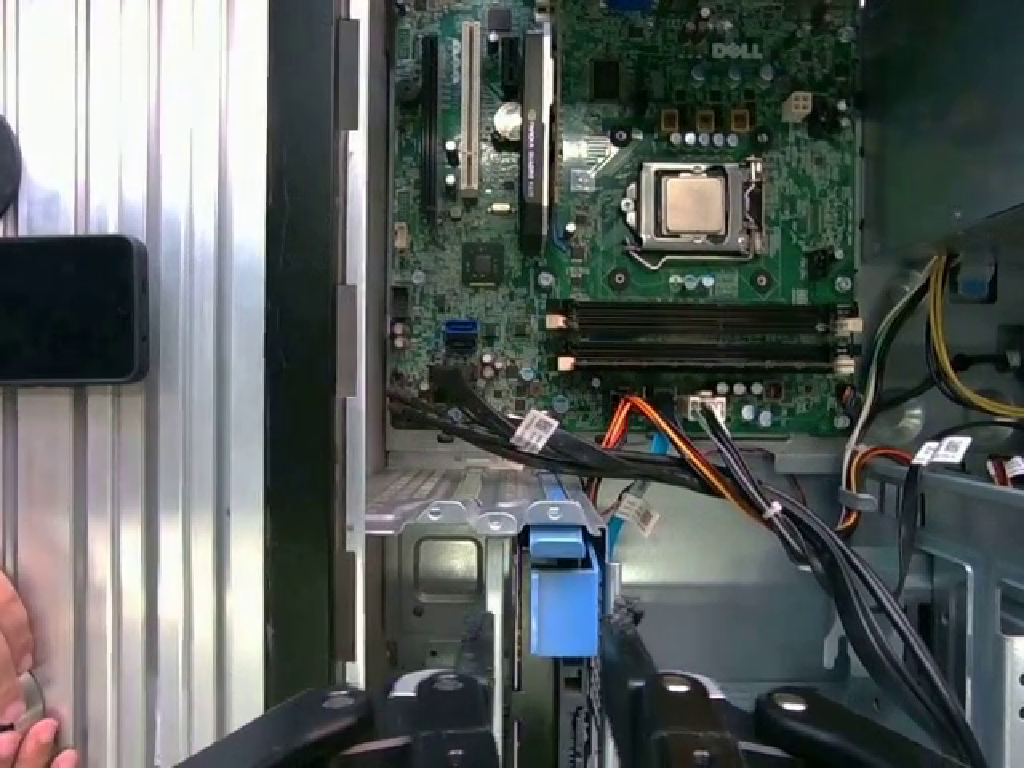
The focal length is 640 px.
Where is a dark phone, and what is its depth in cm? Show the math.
Position in the image: (72, 292)
Opposite edges: (74, 237), (74, 384)
Apparent size = 384 - 237 = 147 px
Real size ≈ 7.8 cm
Depth = focal length · real size / apparent size = 640 · 7.8 / 147 = 34.0 cm
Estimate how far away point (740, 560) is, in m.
0.350
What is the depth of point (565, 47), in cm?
33.0
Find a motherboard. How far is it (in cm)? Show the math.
Position in the image: (628, 212)
Opposite edges: (392, 219), (858, 219)
Apparent size = 858 - 392 = 466 px
Real size ≈ 24.5 cm
Depth = focal length · real size / apparent size = 640 · 24.5 / 466 = 33.6 cm
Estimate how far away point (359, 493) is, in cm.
18.1
